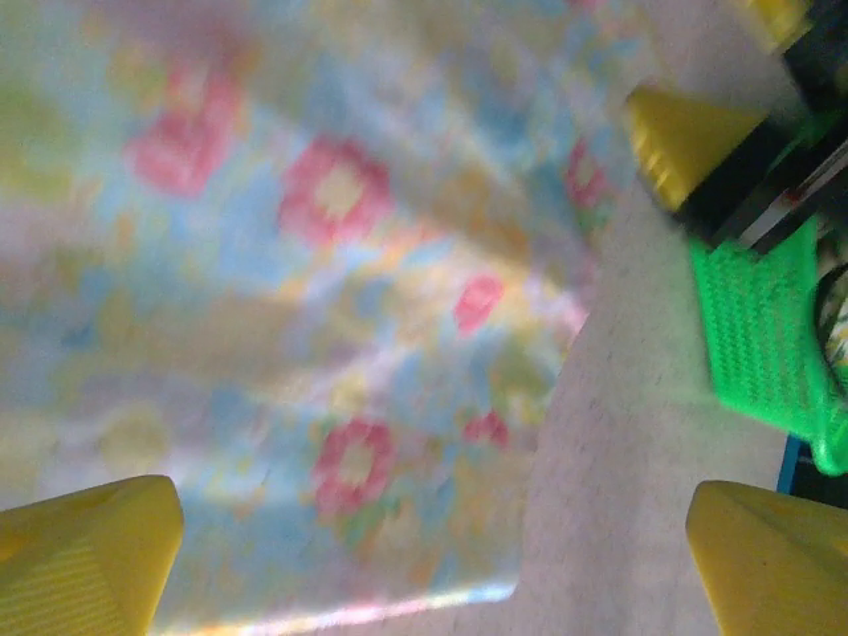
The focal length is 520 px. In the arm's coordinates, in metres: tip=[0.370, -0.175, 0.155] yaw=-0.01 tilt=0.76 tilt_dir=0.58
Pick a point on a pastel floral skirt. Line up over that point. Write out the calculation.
Pastel floral skirt: pixel (301, 225)
Going straight down, the gripper lands at: (213, 381)
Error right in the picture ≈ 0.037 m
Error up in the picture ≈ 0.063 m
Picture right, in the arm's axes = (cos(yaw), sin(yaw)) = (cos(-0.01), sin(-0.01)) = (1.000, -0.010)
Picture up, in the arm's axes = (-sin(yaw), cos(yaw)) = (0.010, 1.000)
Move = error right * picture right + error up * picture up = 0.037 * (1.000, -0.010) + 0.063 * (0.010, 1.000) = (0.038, 0.063) m
New position = tip + move = (0.370, -0.175) + (0.038, 0.063) = (0.408, -0.112) m
Distance to move = sqrt(0.038^2 + 0.063^2) = 0.074 m
Already lined up (within 0.02 m)? 0.074 >= 0.02, so no
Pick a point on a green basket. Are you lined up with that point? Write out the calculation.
Green basket: pixel (770, 376)
Going straight down, the gripper lands at: (213, 381)
Error right in the picture ≈ 0.392 m
Error up in the picture ≈ -0.035 m
Picture right, in the arm's axes = (cos(yaw), sin(yaw)) = (cos(-0.01), sin(-0.01)) = (1.000, -0.010)
Picture up, in the arm's axes = (-sin(yaw), cos(yaw)) = (0.010, 1.000)
Move = error right * picture right + error up * picture up = 0.392 * (1.000, -0.010) + (-0.035) * (0.010, 1.000) = (0.392, -0.039) m
New position = tip + move = (0.370, -0.175) + (0.392, -0.039) = (0.762, -0.214) m
Distance to move = sqrt(0.392^2 + (-0.039)^2) = 0.394 m
Lined up (within 0.02 m)? 0.394 >= 0.02, so no
